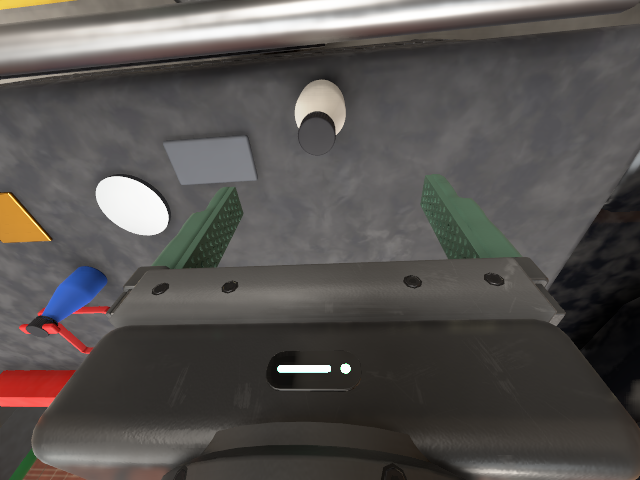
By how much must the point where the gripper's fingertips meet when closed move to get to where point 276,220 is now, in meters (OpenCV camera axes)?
(-0.071, -0.003, 0.241)

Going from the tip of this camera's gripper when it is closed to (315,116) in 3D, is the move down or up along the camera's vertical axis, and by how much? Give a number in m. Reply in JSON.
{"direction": "up", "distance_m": 0.066}

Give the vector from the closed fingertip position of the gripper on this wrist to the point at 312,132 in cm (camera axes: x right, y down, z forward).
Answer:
(-1.1, -5.7, 4.4)

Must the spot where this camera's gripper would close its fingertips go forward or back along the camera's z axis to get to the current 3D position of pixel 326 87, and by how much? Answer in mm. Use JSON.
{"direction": "forward", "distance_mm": 88}

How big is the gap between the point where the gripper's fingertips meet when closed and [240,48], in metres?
0.17

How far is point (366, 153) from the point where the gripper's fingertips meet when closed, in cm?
19.9

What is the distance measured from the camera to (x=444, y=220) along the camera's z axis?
12.5 cm

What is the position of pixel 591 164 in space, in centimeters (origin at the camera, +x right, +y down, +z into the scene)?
(34.2, -9.5, 33.3)

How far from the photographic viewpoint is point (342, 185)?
36.3 cm

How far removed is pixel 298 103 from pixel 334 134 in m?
0.07

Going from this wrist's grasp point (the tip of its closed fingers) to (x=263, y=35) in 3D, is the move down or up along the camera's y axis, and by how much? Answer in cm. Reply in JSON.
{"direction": "up", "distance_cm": 13.8}

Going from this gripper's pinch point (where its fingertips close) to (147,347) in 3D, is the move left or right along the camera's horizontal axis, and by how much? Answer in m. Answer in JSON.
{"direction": "left", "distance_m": 0.045}

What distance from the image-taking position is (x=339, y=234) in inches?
16.31

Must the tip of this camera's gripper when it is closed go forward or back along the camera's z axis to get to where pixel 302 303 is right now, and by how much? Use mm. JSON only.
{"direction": "back", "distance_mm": 94}

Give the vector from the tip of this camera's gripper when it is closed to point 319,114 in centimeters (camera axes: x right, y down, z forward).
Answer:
(-0.6, -7.0, 4.4)

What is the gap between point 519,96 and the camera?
290mm

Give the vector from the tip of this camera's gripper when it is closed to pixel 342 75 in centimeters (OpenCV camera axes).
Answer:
(1.9, -15.0, 12.3)

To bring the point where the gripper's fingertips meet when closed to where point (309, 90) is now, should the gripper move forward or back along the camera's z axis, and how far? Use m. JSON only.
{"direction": "forward", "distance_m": 0.087}

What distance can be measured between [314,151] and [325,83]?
98 mm

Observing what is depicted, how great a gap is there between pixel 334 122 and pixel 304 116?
2.7 centimetres
